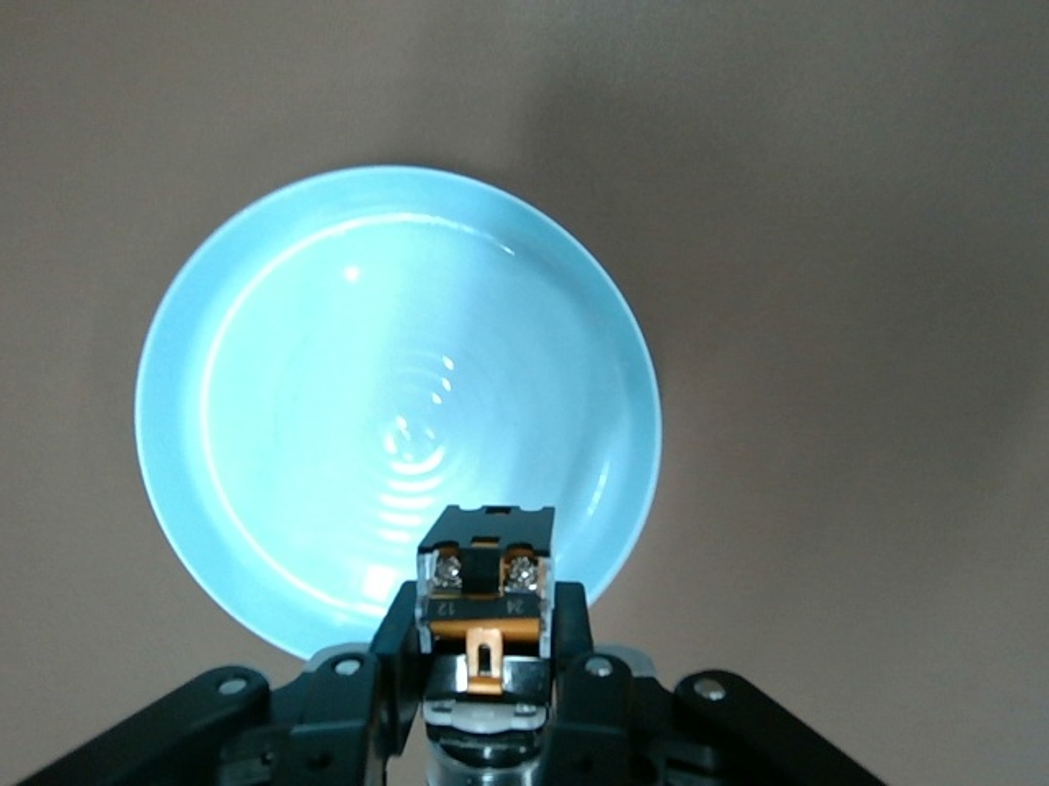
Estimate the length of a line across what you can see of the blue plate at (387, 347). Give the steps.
Physical size ≈ 18.4 cm
Opposite edges: (139, 450), (645, 348)
Size in pixels = √((645 - 139)² + (450 - 348)²) = 516 px
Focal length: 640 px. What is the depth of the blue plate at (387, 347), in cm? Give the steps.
Depth = focal length × physical size / size in pixels = 640 × 18.4 / 516 = 22.8 cm
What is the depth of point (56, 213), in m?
0.23
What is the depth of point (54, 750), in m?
0.27
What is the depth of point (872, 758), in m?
0.27
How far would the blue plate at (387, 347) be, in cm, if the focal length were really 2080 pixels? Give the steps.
Depth = focal length × physical size / size in pixels = 2080 × 18.4 / 516 = 74.2 cm
